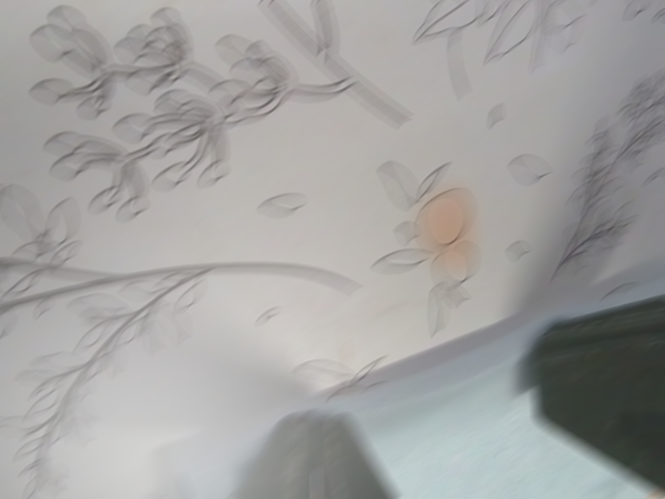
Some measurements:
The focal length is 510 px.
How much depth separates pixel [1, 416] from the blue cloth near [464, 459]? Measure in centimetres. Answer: around 4.2 cm
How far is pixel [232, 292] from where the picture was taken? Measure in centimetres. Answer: around 8.7 cm
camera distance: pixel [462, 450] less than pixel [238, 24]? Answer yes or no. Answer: no
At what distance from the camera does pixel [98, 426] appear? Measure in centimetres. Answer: around 8.1 cm
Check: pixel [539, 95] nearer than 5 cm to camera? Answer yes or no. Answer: no
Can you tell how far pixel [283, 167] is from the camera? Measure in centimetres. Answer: around 8.8 cm
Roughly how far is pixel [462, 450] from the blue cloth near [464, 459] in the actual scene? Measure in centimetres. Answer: around 0.2 cm
